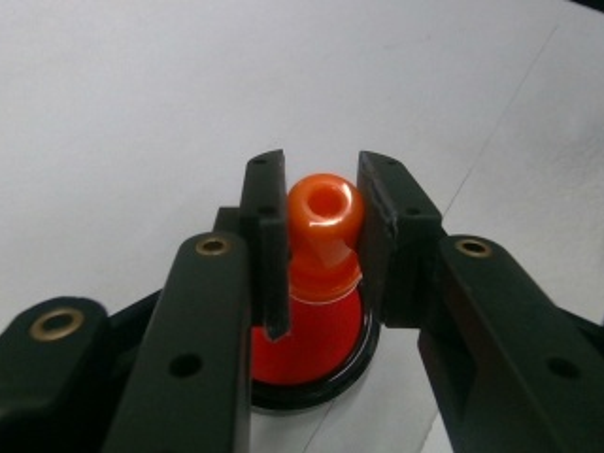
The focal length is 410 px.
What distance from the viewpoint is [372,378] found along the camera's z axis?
0.142m

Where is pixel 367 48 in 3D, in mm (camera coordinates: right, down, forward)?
(42, -116, 267)

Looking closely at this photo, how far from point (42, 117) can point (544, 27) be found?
360mm

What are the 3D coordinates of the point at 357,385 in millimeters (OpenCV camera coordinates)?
(19, 54, 140)

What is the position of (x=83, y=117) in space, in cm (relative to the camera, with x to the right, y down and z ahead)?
(-10.4, -5.2, 19.2)

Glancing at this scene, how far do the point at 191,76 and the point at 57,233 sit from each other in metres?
0.114

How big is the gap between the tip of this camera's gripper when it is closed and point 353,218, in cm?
1.3

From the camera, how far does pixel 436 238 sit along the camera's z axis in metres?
0.080

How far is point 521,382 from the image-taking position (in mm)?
48

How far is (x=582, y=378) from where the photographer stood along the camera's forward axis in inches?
1.93

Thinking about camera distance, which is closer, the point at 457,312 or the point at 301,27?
the point at 457,312

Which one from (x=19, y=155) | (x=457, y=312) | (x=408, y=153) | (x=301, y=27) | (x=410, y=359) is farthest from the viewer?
(x=301, y=27)

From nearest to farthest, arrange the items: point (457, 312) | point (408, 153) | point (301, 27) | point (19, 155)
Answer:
point (457, 312), point (19, 155), point (408, 153), point (301, 27)

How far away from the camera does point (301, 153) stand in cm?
20.1

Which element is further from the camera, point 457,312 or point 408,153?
point 408,153

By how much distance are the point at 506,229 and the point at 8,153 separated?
0.226m

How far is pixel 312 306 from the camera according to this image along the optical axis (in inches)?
5.55

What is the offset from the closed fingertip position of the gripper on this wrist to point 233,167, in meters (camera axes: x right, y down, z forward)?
(-0.034, -0.023, 0.081)

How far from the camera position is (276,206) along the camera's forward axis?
0.263 feet

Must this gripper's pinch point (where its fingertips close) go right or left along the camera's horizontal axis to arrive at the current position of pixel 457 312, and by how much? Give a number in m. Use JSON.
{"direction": "right", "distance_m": 0.023}

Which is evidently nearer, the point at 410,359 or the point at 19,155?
the point at 410,359

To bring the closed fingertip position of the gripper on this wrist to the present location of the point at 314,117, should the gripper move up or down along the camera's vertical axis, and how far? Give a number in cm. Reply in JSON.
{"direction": "up", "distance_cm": 5.3}

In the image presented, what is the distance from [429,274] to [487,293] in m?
0.016

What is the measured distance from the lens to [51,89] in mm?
200

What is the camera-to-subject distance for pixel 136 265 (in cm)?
15.3

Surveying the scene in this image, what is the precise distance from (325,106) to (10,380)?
0.203 m

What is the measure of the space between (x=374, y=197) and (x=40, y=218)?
13.6 cm
